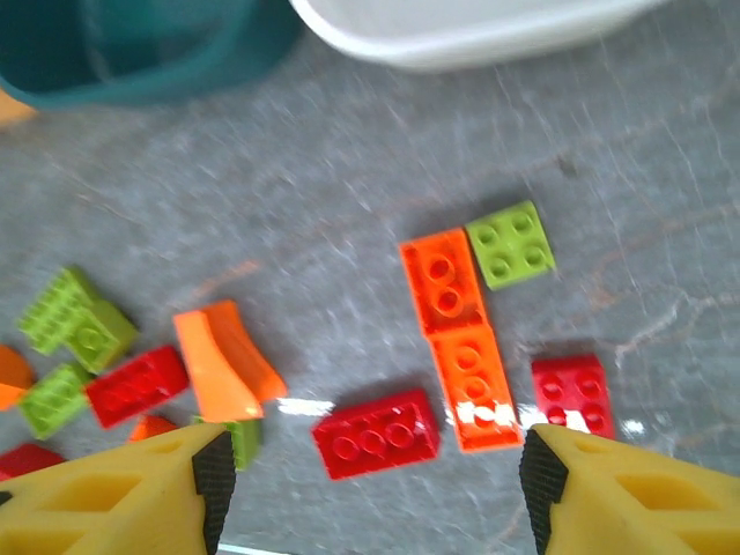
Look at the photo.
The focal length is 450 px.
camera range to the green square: 20.6 centimetres.
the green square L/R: Right.
